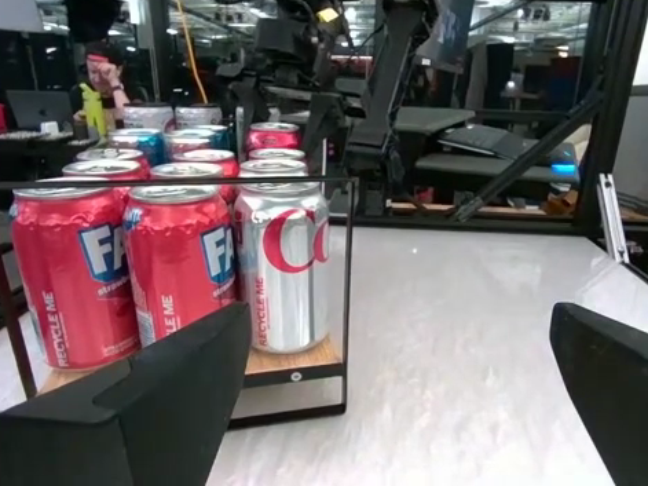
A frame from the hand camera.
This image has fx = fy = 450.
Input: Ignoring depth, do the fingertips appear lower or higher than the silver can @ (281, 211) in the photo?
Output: Lower.
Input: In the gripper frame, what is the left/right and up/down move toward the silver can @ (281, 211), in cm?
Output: Left by 5.9 cm, down by 2.2 cm.
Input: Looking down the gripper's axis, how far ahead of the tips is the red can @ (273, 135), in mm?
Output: 339 mm.
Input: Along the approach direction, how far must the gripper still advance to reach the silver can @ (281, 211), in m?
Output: 0.176 m.
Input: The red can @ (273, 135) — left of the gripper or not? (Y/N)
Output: Y.
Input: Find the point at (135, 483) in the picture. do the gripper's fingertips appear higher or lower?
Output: Higher.
